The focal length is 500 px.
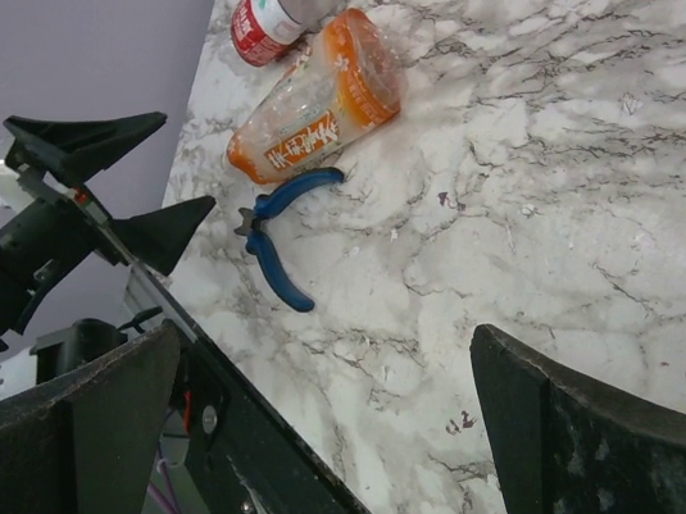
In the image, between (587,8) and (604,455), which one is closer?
(604,455)

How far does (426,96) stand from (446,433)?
0.22 meters

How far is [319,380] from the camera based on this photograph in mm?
388

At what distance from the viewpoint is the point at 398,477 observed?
1.023 ft

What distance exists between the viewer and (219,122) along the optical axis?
2.027ft

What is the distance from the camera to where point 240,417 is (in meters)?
0.47

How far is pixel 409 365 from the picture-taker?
1.051ft

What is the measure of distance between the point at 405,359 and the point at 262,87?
0.35 meters

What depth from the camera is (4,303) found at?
35.8cm

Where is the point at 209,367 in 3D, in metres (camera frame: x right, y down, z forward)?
(-0.141, 0.117, 0.529)

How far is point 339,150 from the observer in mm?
416

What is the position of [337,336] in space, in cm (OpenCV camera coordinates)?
(-0.4, 6.0, 38.0)

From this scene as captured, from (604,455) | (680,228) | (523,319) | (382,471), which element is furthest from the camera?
(382,471)

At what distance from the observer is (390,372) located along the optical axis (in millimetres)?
333

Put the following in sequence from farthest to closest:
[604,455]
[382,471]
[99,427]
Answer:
[382,471] > [99,427] > [604,455]

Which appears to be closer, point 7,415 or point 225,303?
point 7,415

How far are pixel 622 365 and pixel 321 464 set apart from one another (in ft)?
0.77

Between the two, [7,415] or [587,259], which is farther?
[587,259]

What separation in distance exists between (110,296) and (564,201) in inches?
28.37

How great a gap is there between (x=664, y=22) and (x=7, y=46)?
2.295ft

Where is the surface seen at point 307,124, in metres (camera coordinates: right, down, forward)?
(-0.029, -0.105, 0.403)

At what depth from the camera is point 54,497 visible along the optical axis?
85 mm

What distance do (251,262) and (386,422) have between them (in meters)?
0.23
